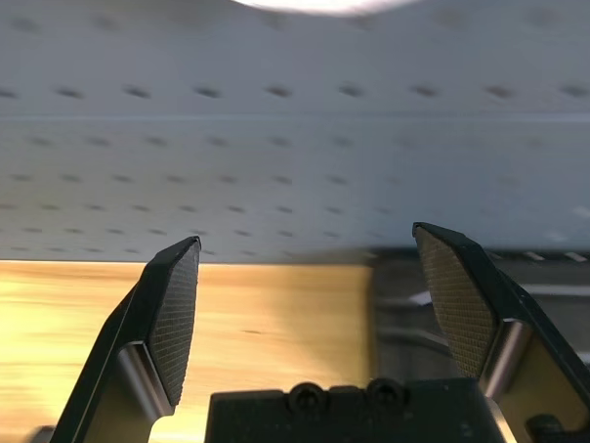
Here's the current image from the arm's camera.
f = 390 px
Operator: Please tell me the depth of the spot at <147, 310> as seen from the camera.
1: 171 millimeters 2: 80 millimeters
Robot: 2
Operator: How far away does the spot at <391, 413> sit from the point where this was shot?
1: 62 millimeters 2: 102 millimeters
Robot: 1
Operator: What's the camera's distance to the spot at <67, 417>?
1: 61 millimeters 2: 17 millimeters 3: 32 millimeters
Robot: 1
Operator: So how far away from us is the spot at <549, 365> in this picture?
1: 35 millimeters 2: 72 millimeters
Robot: 2
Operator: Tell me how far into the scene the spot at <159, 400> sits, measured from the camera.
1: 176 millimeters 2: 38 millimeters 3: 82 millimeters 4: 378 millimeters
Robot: 3
